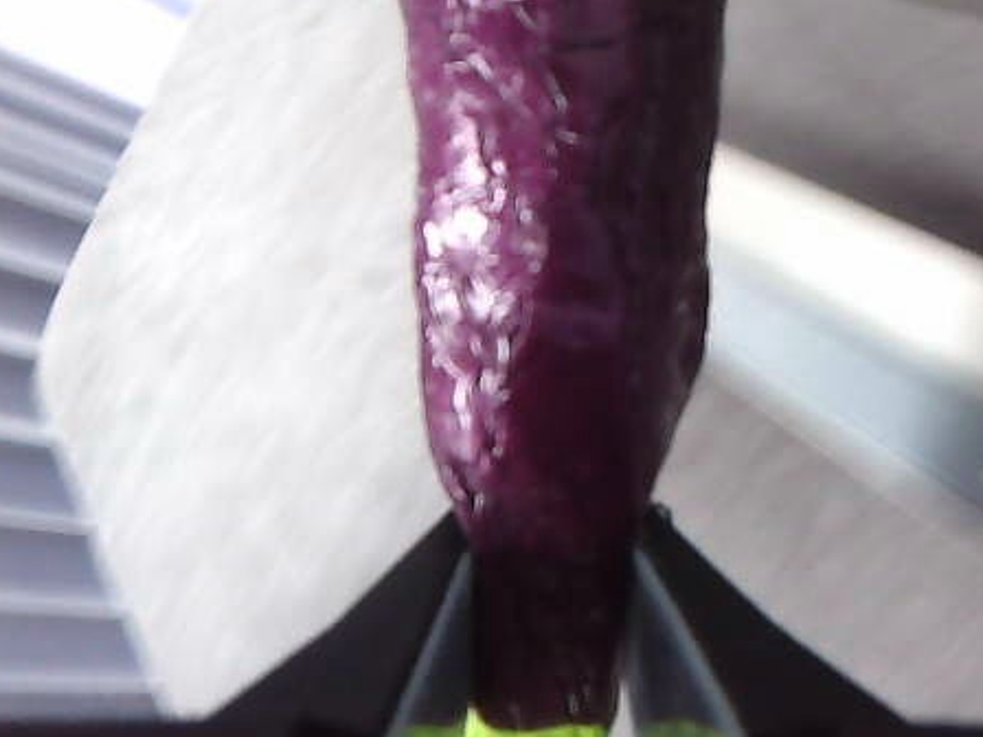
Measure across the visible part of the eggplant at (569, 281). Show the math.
Real size ≈ 3.1 cm
Edge pixels: (415, 281), (707, 281)
Size in the image = 707 - 415 = 292 px
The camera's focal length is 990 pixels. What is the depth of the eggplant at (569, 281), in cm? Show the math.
Distance = focal length · real size / size in the image = 990 · 3.1 / 292 = 10.5 cm
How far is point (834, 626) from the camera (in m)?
0.229
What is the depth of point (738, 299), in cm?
21.6
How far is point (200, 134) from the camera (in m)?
0.530
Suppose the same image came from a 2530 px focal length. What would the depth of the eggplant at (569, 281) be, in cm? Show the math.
Distance = focal length · real size / size in the image = 2530 · 3.1 / 292 = 26.9 cm
